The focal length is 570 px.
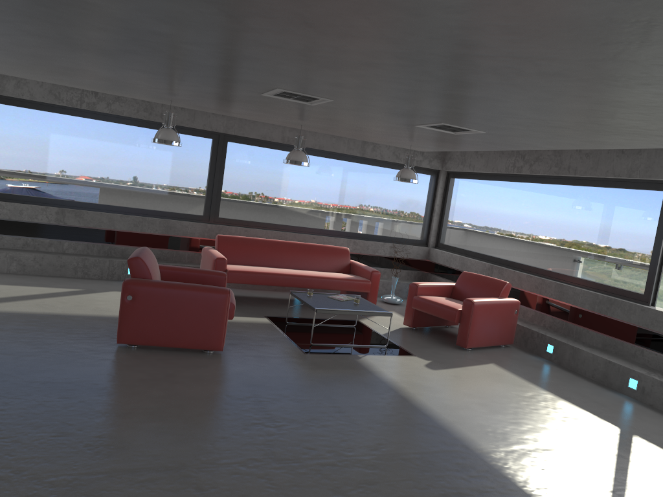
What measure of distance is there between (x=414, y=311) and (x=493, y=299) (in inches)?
44.3

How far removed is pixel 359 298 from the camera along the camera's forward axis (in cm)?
728

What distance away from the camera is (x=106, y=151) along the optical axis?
8787 millimetres

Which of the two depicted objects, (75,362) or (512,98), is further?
(75,362)

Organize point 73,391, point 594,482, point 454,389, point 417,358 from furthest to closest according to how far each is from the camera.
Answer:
1. point 417,358
2. point 454,389
3. point 73,391
4. point 594,482

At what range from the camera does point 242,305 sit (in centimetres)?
819

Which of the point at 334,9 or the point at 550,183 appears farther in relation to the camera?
the point at 550,183

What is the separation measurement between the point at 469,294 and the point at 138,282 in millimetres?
4714

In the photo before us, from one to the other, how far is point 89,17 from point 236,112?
4.21m

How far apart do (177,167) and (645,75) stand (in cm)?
742

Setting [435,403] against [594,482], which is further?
[435,403]

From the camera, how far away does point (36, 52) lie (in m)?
5.13

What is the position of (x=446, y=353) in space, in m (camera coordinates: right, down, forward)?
(1.43, 1.30, 7.14)

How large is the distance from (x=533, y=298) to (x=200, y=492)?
6382 mm

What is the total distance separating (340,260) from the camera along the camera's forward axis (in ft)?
31.0

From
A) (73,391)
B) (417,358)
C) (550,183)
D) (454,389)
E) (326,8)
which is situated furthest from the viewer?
(550,183)

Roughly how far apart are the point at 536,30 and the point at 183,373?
3.97 metres

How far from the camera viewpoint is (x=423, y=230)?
11102 millimetres

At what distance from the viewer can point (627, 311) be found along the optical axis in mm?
6954

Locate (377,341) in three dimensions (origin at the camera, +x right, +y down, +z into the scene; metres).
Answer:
(0.58, 1.17, 7.24)

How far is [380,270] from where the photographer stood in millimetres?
10734

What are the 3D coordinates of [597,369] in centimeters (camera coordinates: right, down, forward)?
(316, 144, 680)

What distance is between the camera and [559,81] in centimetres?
349
